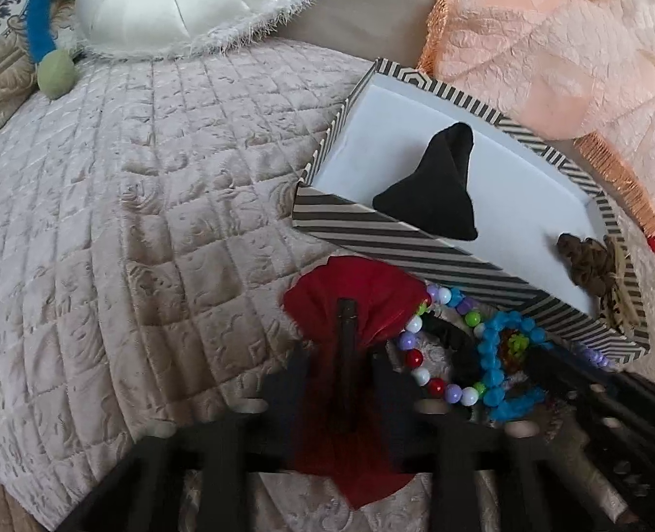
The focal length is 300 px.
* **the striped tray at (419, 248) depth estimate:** 0.15 m
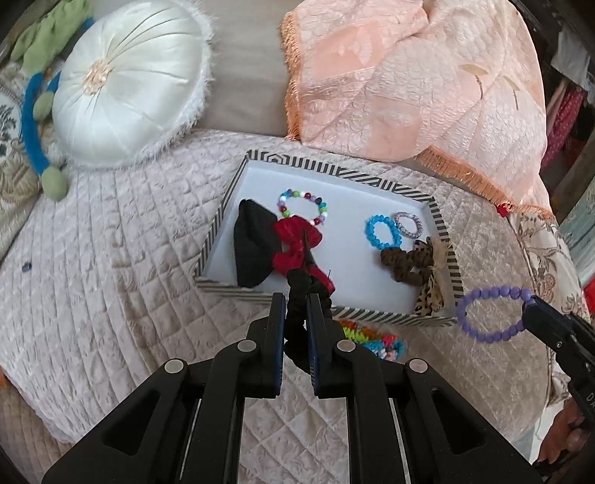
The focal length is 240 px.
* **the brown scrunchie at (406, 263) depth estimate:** 0.28 m
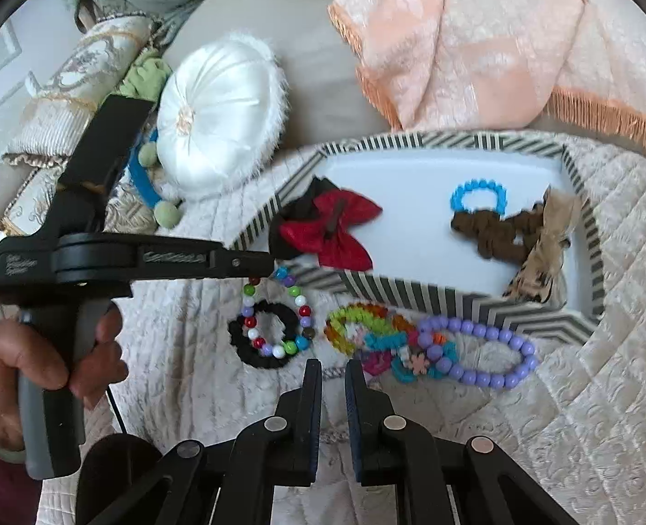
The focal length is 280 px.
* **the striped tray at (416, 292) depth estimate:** 0.17 m
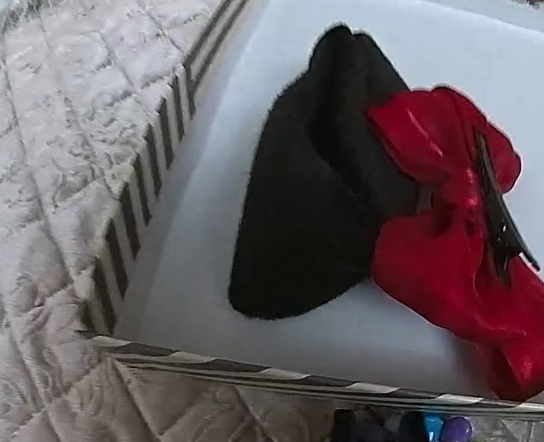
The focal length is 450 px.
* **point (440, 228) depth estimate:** 0.11 m
